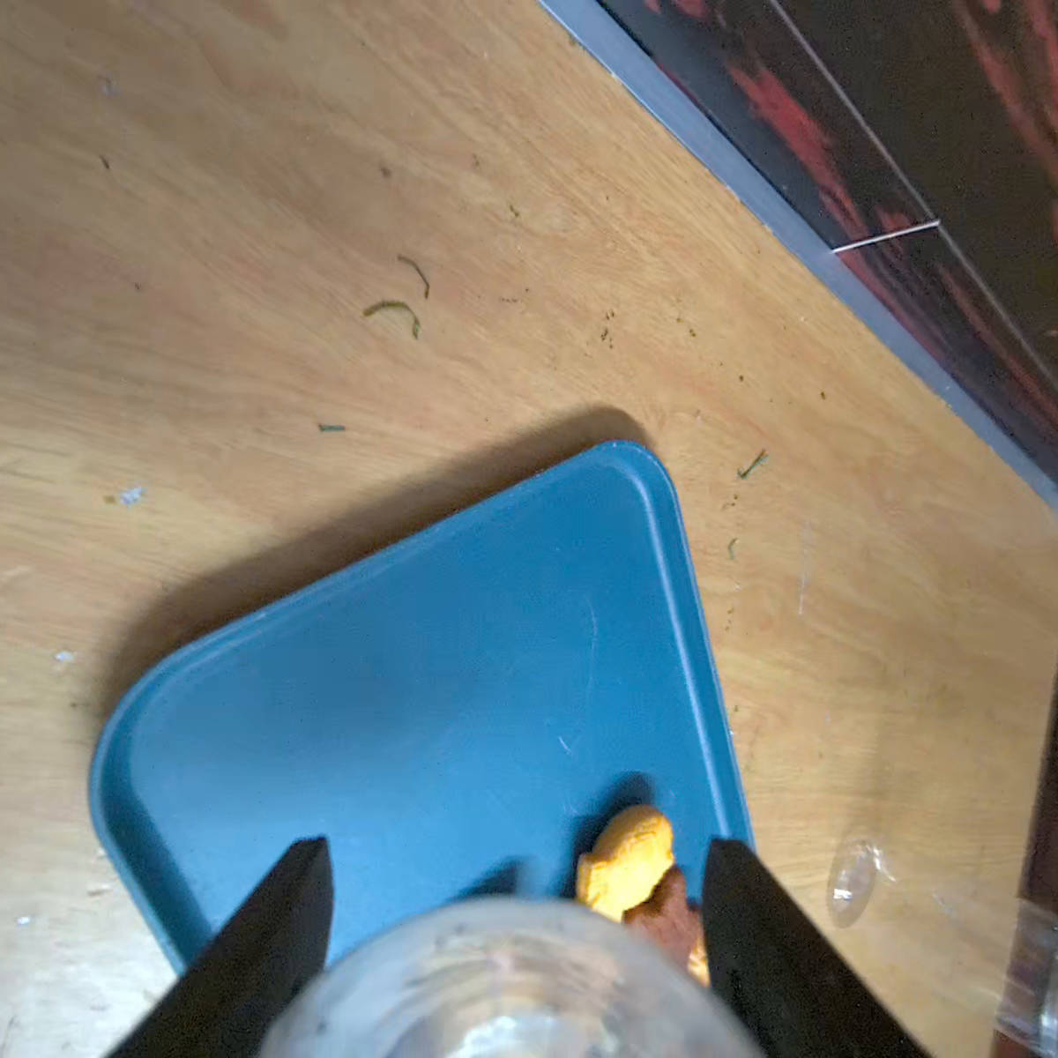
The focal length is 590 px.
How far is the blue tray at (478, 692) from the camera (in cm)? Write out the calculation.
Physical span ≈ 23.3 cm
Opposite edges: (90, 794), (710, 654)
Apparent span = √((710 - 90)² + (794 - 654)²) = 636 px
Distance from the camera = focal length · physical span / apparent span = 590 · 23.3 / 636 = 21.6 cm
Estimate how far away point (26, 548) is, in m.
0.14
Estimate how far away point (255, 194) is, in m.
0.17
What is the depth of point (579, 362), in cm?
23.6
